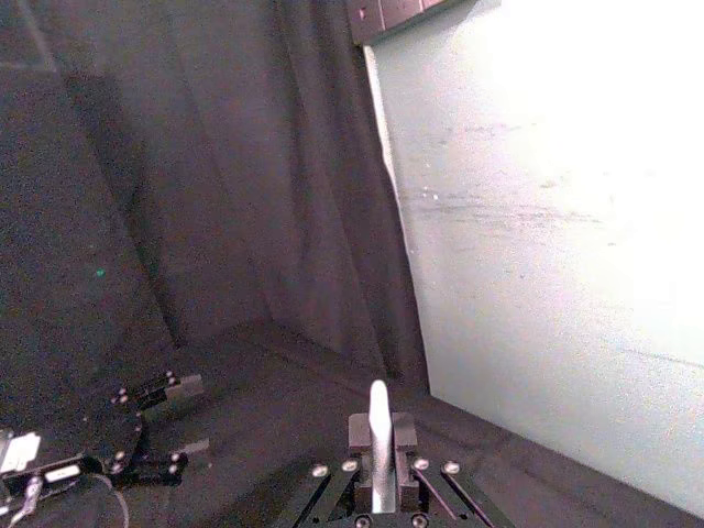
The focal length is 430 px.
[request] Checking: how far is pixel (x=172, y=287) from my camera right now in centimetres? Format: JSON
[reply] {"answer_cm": 77.6}
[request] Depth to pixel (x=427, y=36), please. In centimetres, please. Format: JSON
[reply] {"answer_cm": 68.7}
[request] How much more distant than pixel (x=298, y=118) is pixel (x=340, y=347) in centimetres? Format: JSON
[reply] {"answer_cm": 12.4}
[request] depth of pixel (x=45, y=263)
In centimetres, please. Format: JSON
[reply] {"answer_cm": 67.1}
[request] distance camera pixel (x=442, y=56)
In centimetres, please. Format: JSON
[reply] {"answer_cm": 67.9}
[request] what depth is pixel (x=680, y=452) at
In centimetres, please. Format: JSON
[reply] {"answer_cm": 61.6}
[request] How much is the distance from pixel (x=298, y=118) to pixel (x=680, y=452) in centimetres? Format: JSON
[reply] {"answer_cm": 79.9}
